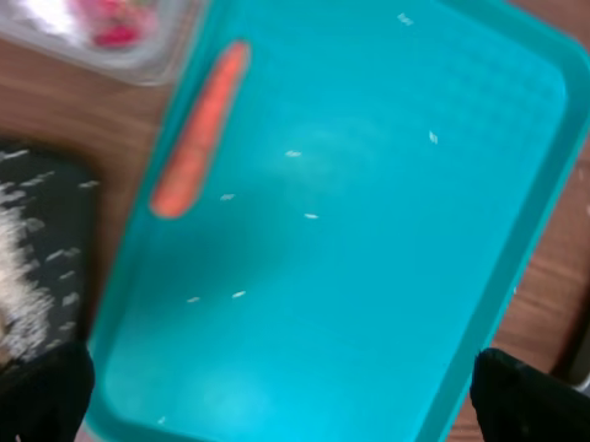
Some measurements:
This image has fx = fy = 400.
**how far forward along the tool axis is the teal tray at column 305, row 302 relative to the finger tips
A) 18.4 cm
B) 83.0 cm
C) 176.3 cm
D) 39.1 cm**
A) 18.4 cm

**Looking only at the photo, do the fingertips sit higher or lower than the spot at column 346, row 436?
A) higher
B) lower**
A) higher

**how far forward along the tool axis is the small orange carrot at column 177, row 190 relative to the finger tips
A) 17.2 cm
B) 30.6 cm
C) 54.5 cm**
A) 17.2 cm

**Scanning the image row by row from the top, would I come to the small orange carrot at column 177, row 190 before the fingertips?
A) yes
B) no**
A) yes

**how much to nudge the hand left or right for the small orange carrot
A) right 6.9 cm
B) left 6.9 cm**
B) left 6.9 cm

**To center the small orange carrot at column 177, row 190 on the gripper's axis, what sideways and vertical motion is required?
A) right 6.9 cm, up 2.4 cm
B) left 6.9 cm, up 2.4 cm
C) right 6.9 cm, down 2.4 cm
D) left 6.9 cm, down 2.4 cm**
D) left 6.9 cm, down 2.4 cm

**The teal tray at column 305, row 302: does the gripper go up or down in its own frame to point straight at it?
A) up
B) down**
B) down

